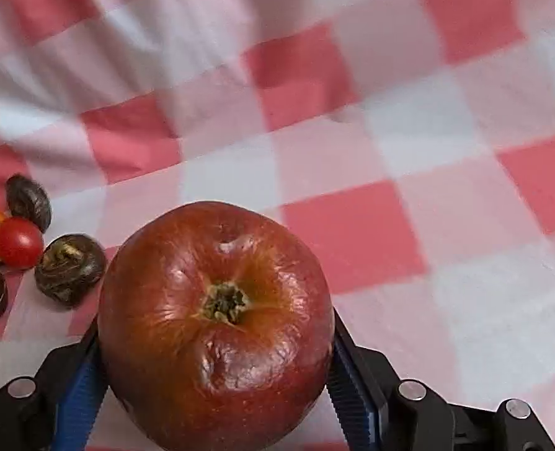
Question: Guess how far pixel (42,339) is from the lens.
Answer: Approx. 16.8 cm.

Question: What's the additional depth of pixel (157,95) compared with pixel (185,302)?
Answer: Approx. 12.2 cm.

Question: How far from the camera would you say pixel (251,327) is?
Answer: Approx. 8.1 cm.

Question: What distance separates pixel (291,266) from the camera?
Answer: Approx. 9.4 cm.

